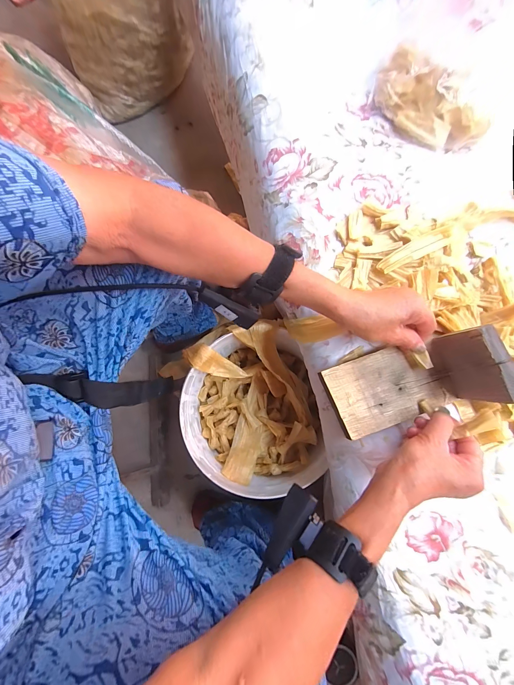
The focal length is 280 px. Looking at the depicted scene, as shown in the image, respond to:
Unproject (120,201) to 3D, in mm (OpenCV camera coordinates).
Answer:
(-99, -102, 202)

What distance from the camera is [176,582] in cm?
26.6

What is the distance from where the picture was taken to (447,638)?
28.9 cm

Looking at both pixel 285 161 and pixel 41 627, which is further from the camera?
pixel 285 161

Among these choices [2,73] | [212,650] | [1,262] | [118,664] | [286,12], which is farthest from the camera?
[2,73]

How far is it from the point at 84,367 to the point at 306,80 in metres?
0.496

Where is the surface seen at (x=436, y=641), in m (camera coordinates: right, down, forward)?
(0.188, 0.312, 0.290)

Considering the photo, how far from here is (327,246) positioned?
1.189ft

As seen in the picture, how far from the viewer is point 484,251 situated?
14.22 inches

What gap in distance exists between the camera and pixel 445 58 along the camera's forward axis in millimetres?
385

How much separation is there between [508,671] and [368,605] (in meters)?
0.133

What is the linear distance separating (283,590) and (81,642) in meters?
0.187

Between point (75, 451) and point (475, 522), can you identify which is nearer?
point (75, 451)

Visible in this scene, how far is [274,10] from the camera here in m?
0.426

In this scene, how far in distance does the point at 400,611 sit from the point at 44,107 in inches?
40.76

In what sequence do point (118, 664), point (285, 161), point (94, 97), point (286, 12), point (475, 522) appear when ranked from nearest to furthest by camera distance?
1. point (118, 664)
2. point (475, 522)
3. point (285, 161)
4. point (286, 12)
5. point (94, 97)

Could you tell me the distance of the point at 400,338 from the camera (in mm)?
286

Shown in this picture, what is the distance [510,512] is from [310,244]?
1.277 ft

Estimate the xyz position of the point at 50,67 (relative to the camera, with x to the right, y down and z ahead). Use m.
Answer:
(-0.461, -0.612, 0.619)

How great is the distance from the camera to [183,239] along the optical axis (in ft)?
0.750

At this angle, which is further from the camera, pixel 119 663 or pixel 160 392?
pixel 160 392

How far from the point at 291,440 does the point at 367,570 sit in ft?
0.813

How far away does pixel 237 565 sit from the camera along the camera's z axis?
32.7 cm
